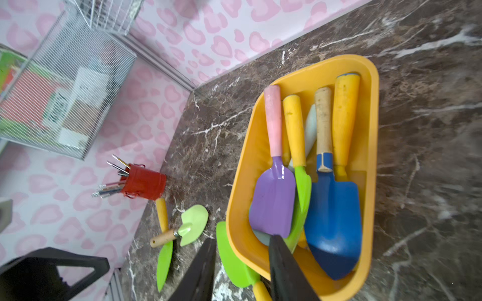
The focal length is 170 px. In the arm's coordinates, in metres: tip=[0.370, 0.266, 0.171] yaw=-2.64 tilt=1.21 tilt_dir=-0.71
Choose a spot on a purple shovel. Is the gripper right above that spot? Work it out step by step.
Purple shovel: at (273, 198)
Going straight down, the gripper lands at: (331, 261)
Error right in the image ≈ -0.049 m
Error up in the image ≈ 0.070 m
Image right, in the arm's axes = (cos(yaw), sin(yaw)) = (cos(-2.64), sin(-2.64)) = (-0.877, -0.481)
Image up, in the arm's axes = (-sin(yaw), cos(yaw)) = (0.481, -0.877)
Move = error right * image right + error up * image up = -0.049 * (-0.877, -0.481) + 0.070 * (0.481, -0.877) = (0.077, -0.038) m
New position = tip + move = (0.370, 0.266) + (0.077, -0.038) = (0.447, 0.228) m
Length of the move = sqrt(0.077^2 + (-0.038)^2) = 0.086 m
Lined up (within 0.02 m)? 0.086 >= 0.02, so no
